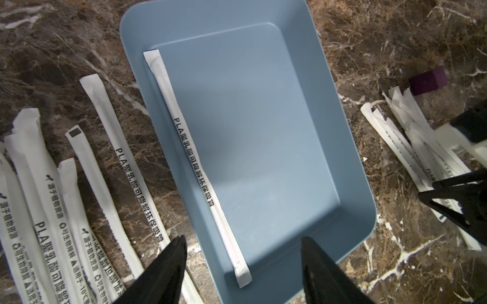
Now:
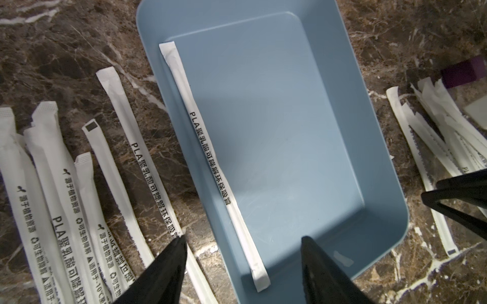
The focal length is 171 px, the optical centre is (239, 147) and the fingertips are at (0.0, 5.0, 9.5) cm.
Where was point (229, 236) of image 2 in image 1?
[212, 236]
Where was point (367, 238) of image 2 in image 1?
[340, 234]
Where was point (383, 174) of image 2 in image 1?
[355, 174]
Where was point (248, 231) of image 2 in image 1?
[231, 231]
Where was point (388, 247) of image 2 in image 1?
[359, 241]
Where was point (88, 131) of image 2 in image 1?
[71, 137]
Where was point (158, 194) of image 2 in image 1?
[143, 197]
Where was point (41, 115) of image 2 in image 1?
[22, 122]
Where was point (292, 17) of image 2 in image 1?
[273, 27]
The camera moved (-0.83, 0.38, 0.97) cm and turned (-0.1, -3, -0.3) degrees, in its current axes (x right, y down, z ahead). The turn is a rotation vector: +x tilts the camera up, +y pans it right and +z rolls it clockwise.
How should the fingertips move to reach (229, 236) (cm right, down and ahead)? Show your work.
Same point in image 1: (212, 236)
Lens distortion: small
With the camera's turn undone = (212, 236) rotated by (0.1, 3, 0.3) degrees = (221, 235)
Parallax in x = 221 - 229 = -8 px, too small to triangulate
Depth by eye ~ 16.4 cm
Right of the camera ~ -0.9 cm
Down from the camera ~ 8.1 cm
Offset = (right, down, depth) - fingertips = (-0.9, 8.1, 16.4) - (0.0, 5.0, 9.5) = (-0.9, 3.1, 6.9) cm
Is that point where the fingertips would close? no
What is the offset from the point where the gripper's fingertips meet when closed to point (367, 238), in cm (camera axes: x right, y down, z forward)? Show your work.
Same point in image 1: (340, 234)
Lens distortion: small
With the camera's turn undone = (340, 234) rotated by (0.1, 3, 0.3) degrees = (352, 237)
Parallax in x = 352 - 367 = -15 px
Pixels from centre = 352 - 239 = 113 px
Depth = (focal length * move right - pixels from centre * move ahead) / parallax = (171 * (-0.83) - 113 * 0.97) / (-15) = (-141.93 - 109.61) / (-15) = -251.54 / (-15) = 16.8 cm
Right of the camera ~ 12.7 cm
Down from the camera ~ 8.4 cm
Offset = (right, down, depth) - fingertips = (12.7, 8.4, 16.8) - (0.0, 5.0, 9.5) = (12.7, 3.4, 7.3) cm
Is that point where the fingertips would close? no
